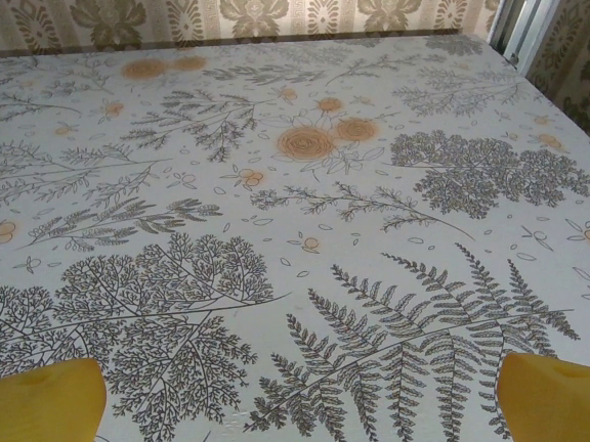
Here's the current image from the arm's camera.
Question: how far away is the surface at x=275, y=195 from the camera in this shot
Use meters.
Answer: Around 0.250 meters.

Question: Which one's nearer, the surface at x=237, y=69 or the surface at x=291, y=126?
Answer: The surface at x=291, y=126.

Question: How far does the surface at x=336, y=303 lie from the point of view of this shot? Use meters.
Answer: Around 0.197 meters.

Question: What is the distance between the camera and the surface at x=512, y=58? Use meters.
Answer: Around 0.442 meters.

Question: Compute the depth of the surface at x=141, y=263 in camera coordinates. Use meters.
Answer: Around 0.213 meters.

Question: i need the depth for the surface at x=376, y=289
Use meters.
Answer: Around 0.204 meters.

